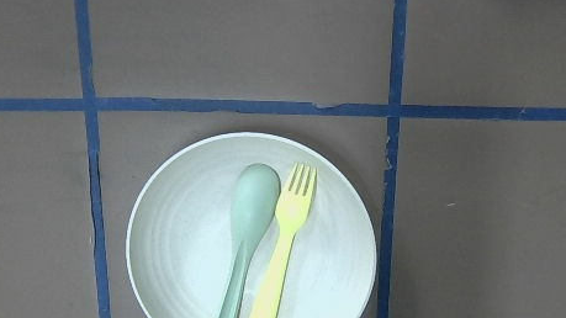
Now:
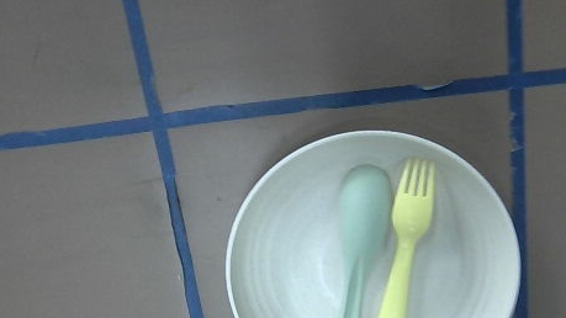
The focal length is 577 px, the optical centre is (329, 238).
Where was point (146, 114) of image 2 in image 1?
[80, 96]
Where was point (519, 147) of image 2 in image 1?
[392, 166]
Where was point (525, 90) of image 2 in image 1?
[401, 119]
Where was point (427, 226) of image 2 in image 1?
[303, 221]
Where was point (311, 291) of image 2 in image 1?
[203, 266]
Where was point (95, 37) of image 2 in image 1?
[46, 26]
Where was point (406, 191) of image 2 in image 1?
[289, 189]
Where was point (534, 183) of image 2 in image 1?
[399, 199]
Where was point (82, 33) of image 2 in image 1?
[35, 21]
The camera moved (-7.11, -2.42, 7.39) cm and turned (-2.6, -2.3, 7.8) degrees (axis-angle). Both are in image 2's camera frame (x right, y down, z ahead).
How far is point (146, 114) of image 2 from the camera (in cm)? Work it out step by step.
Match in image 1: (80, 96)
Lens distortion: small
Without the rotation = (80, 96) rotated by (2.6, 2.3, -7.8) degrees = (86, 104)
Shift in x = 86 - 146 = -60 px
Pixels from centre = 86 - 329 = -243 px
Depth = (focal length * move right - pixels from centre * move ahead) / shift = (577 * (-7.11) - (-243) * 7.39) / (-60) = (-4102.47 - (-1795.77)) / (-60) = -2306.7 / (-60) = 38.4 cm
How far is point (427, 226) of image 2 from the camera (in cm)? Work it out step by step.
Match in image 1: (303, 221)
Lens distortion: small
Without the rotation = (303, 221) rotated by (2.6, 2.3, -7.8) degrees = (322, 197)
Shift in x = 322 - 427 = -105 px
Pixels from centre = 322 - 329 = -7 px
Depth = (focal length * move right - pixels from centre * move ahead) / shift = (577 * (-7.11) - (-7) * 7.39) / (-105) = (-4102.47 - (-51.73)) / (-105) = -4050.74 / (-105) = 38.6 cm
